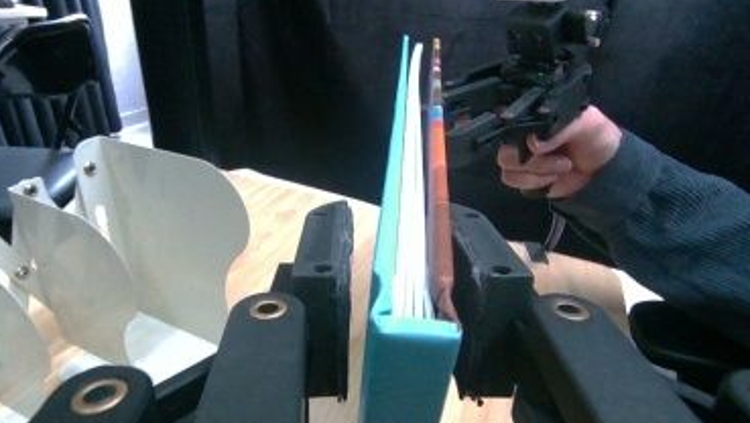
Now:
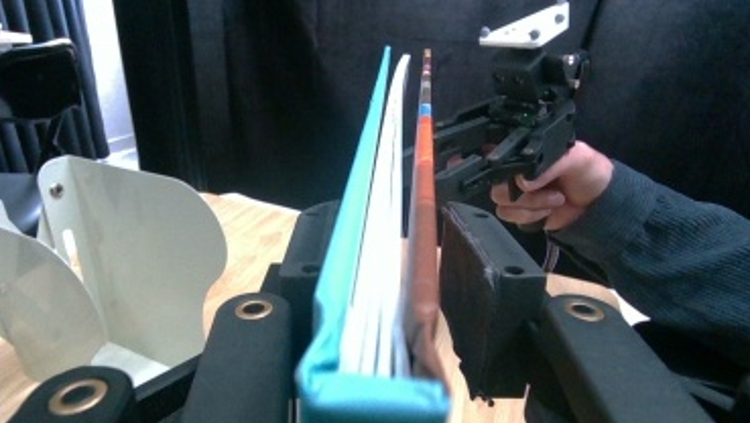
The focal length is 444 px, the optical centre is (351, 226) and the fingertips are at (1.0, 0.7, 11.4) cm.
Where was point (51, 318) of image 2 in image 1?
[86, 287]
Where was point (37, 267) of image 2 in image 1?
[75, 240]
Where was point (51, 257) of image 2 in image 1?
[88, 231]
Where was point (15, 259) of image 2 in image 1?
[55, 232]
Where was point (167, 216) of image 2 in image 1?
[191, 194]
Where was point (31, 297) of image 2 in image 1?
[69, 268]
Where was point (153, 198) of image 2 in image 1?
[178, 176]
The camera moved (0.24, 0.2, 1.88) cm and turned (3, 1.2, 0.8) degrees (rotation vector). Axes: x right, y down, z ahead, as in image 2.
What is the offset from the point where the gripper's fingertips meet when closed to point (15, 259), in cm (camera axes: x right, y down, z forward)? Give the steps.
Match in image 1: (55, 232)
Lens distortion: small
Corrected for the turn = (55, 232) rotated by (-3, -1.2, -0.8) degrees = (41, 260)
Parallax in x = 41 − 15 = 26 px
Pixels from centre = 41 − 351 = -310 px
Depth = (focal length × move right − pixels from centre × move ahead) / parallax = (444 × 0.24 − (-310) × 1.88) / 26 = (106.56 − (-582.8)) / 26 = 689.36 / 26 = 26.5 cm
Right of the camera ≈ -20.4 cm
Down from the camera ≈ 2.0 cm
From the fingertips = (right, down, depth) − fingertips = (-20.4, 2.0, 26.5) − (1.0, 0.7, 11.4) = (-21.4, 1.3, 15.1) cm
Between the fingers? no
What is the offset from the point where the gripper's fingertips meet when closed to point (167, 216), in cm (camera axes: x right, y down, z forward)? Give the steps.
Match in image 1: (191, 194)
Lens distortion: small
Corrected for the turn = (191, 194) rotated by (-3, -1.2, -0.8) degrees = (181, 219)
Parallax in x = 181 − 167 = 14 px
Pixels from centre = 181 − 351 = -170 px
Depth = (focal length × move right − pixels from centre × move ahead) / parallax = (444 × 0.24 − (-170) × 1.88) / 14 = (106.56 − (-319.6)) / 14 = 426.16 / 14 = 30.4 cm
Right of the camera = (x − centre x) × depth / focal length = (167 − 351) × 30.4 / 444 = -12.6 cm
Down from the camera = (y − centre y) × depth / focal length = (216 − 226) × 30.4 / 444 = -0.7 cm
From the fingertips = (right, down, depth) − fingertips = (-12.6, -0.7, 30.4) − (1.0, 0.7, 11.4) = (-13.6, -1.4, 19.0) cm
Between the fingers? no
